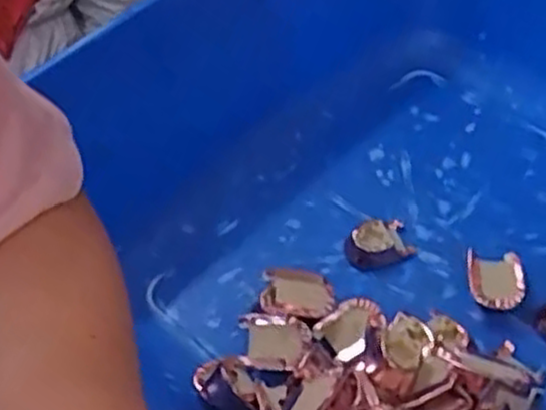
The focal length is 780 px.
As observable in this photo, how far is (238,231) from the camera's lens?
0.689 metres

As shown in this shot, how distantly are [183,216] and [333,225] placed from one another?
0.438 feet

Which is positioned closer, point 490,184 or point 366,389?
point 366,389

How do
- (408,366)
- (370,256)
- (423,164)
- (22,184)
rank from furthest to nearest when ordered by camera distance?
(423,164) > (370,256) > (408,366) > (22,184)

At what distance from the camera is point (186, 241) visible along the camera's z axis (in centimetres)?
68.3

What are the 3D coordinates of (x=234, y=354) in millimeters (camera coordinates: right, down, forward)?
(-29, 115, 605)

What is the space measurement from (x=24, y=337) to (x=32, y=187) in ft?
0.181

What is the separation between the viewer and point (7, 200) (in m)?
0.280

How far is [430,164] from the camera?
2.361 ft

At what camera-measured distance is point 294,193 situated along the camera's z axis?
0.710m

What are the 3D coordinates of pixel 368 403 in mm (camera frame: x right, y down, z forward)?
(61, 128, 509)

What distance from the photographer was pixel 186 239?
2.245ft

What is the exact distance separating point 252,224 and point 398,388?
0.224 meters

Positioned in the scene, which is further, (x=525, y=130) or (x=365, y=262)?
(x=525, y=130)

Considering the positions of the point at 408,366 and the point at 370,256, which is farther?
the point at 370,256

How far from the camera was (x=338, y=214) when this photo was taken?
2.272ft

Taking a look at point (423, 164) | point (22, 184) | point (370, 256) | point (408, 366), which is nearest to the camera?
point (22, 184)

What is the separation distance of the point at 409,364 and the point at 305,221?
0.677 feet

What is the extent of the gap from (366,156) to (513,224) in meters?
0.145

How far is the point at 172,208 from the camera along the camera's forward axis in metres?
0.712

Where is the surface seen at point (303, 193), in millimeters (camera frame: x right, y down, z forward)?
(27, -10, 709)

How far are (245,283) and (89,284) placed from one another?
1.204 ft

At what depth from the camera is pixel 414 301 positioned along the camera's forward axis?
2.082ft
